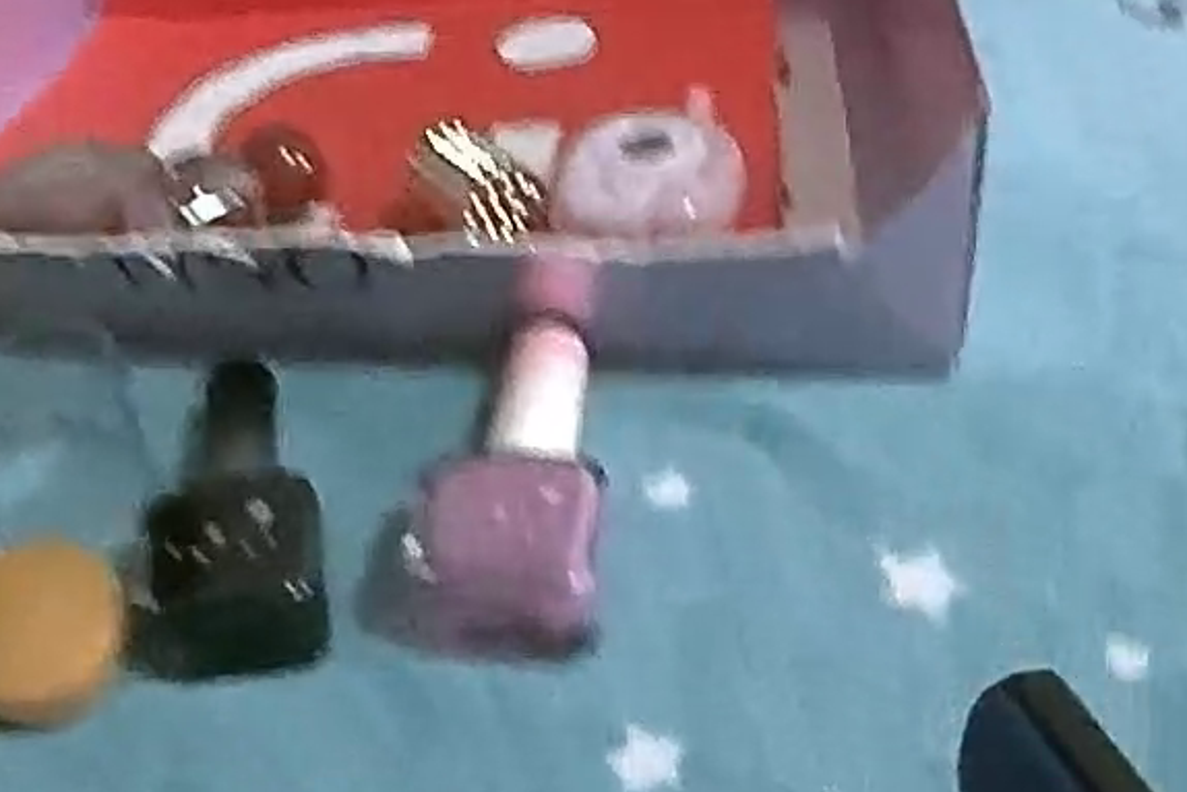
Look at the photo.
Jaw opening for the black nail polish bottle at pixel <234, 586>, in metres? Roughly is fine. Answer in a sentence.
The span of the black nail polish bottle at pixel <234, 586> from edge to edge is 0.03 metres.
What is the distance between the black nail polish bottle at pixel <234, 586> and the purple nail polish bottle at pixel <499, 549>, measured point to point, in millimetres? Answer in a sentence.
In the real scene, the black nail polish bottle at pixel <234, 586> and the purple nail polish bottle at pixel <499, 549> are separated by 46 millimetres, point to point.
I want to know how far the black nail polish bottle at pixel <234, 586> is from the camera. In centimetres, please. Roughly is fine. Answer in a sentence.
In this image, the depth of the black nail polish bottle at pixel <234, 586> is roughly 21 centimetres.
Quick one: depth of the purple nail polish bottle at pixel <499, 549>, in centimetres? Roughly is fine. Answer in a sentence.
The camera sees the purple nail polish bottle at pixel <499, 549> at a depth of 21 centimetres.
